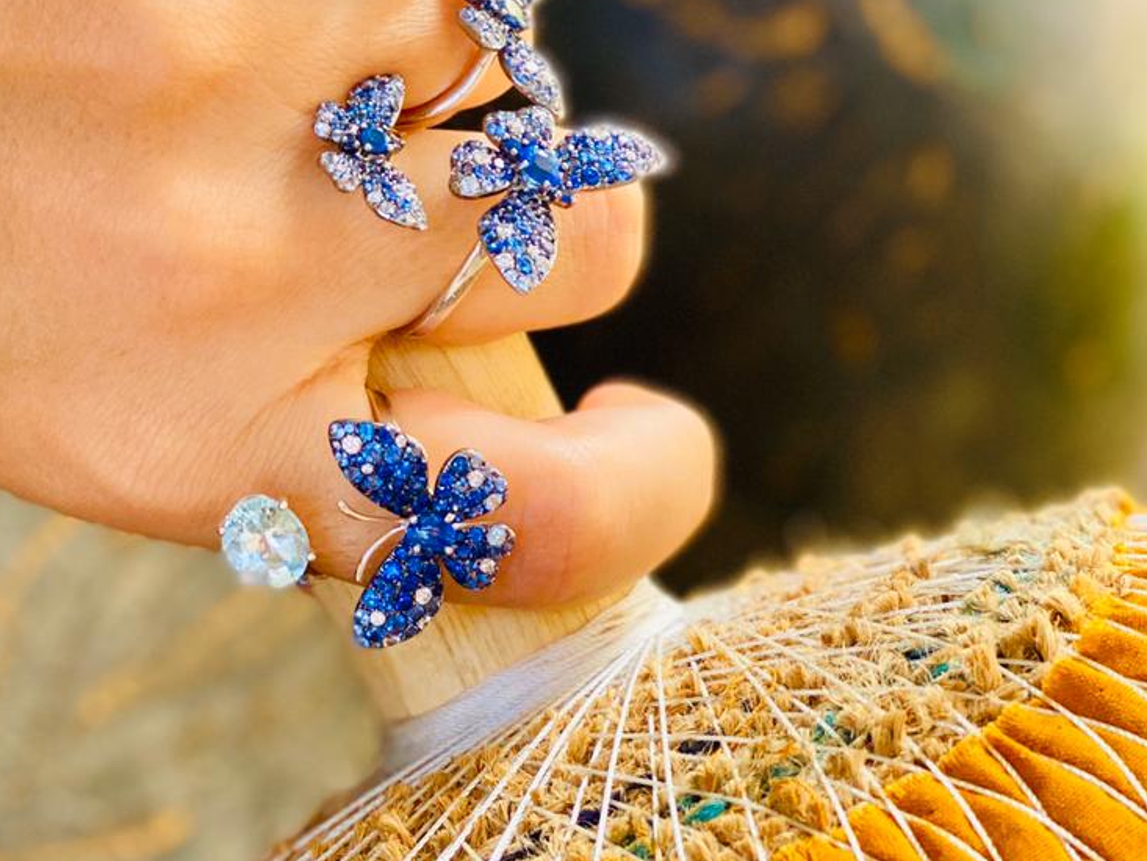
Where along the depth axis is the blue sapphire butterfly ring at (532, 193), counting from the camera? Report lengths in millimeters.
282 millimeters.
